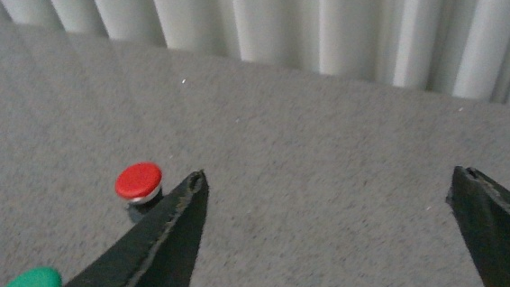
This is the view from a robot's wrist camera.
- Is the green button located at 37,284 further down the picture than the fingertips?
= yes
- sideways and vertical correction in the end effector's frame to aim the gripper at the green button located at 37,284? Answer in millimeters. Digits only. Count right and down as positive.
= [-171, 150]
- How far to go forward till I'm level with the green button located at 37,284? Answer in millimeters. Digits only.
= 63
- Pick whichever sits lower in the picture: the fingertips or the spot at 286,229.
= the spot at 286,229
